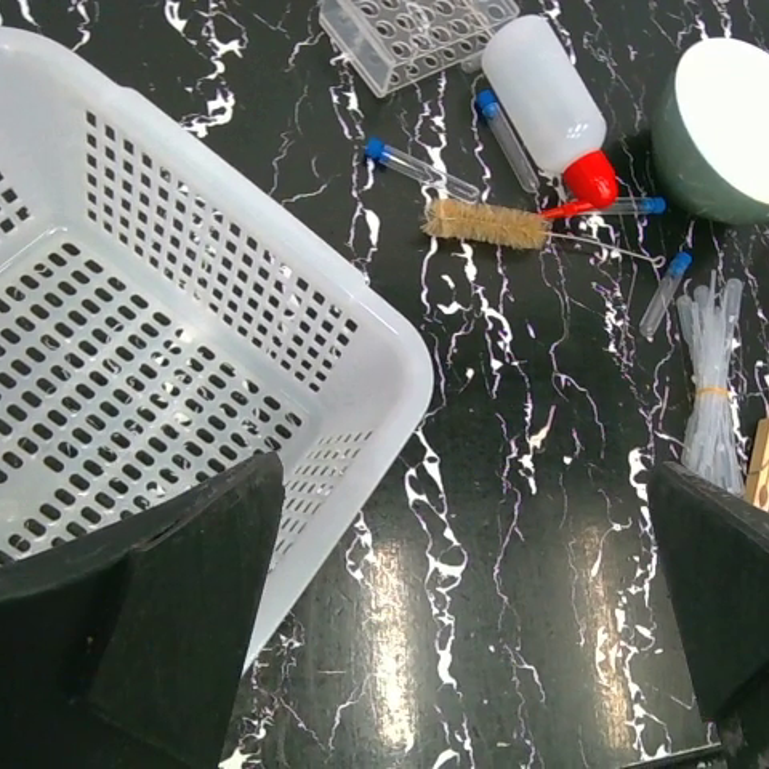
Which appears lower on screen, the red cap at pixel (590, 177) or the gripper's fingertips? The gripper's fingertips
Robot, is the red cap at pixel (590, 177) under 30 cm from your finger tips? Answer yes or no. No
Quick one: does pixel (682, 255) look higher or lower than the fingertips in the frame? Higher
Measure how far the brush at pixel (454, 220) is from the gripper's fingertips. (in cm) 31.6 cm
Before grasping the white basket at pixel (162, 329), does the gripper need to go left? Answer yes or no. Yes
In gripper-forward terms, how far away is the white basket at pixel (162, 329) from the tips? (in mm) 177 mm
